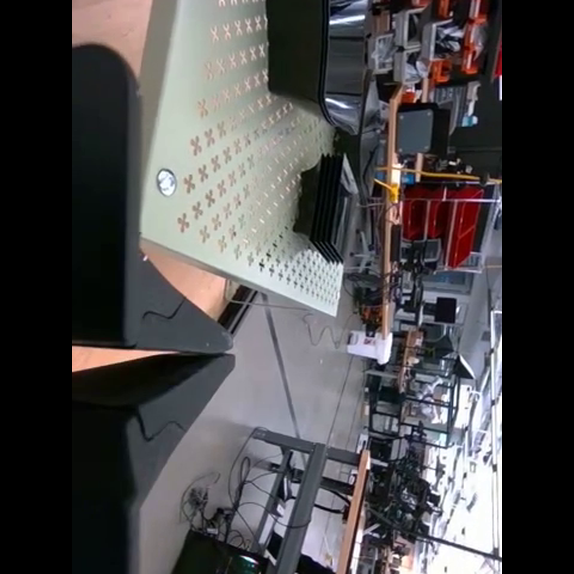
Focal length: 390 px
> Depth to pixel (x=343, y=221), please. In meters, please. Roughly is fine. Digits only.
0.3
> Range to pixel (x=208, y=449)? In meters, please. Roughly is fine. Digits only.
2.2
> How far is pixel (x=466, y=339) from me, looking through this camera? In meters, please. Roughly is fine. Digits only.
4.6
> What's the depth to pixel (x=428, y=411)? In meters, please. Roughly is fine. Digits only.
4.6
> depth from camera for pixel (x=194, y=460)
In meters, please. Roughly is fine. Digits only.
2.1
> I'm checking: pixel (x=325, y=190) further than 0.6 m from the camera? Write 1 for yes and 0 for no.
0
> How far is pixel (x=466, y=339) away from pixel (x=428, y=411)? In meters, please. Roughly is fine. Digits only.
1.0
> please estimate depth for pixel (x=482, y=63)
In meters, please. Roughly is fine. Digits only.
1.9
